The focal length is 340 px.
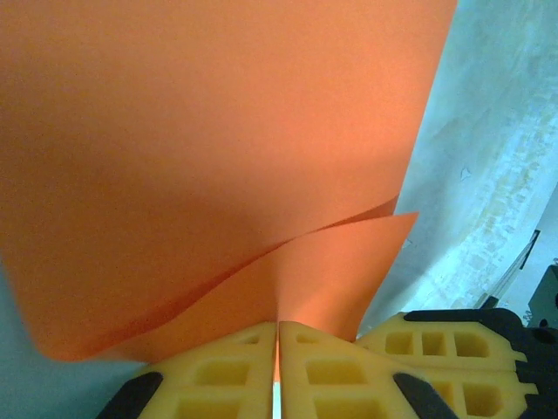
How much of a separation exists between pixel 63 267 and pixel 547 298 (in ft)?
0.538

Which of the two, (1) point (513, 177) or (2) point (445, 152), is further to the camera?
(1) point (513, 177)

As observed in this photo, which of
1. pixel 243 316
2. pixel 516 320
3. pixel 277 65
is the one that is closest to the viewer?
pixel 277 65

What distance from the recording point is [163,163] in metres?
0.054

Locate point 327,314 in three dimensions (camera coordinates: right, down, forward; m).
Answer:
(0.018, 0.033, 0.112)

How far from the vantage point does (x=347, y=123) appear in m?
0.080

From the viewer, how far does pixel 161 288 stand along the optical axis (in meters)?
0.063

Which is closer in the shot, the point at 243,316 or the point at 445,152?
the point at 243,316

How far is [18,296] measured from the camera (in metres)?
0.046

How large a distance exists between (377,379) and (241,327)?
1.35 inches

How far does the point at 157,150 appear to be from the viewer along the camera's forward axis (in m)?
0.052

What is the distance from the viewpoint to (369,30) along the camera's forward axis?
73mm

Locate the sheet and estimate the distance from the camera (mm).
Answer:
[219,131], 58 mm

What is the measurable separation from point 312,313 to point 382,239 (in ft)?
0.110

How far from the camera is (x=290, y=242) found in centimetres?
8.3

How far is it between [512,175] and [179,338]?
26.4 centimetres

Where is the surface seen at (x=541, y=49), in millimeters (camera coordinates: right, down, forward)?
(137, -83, 174)

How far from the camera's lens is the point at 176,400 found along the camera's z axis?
0.057 meters
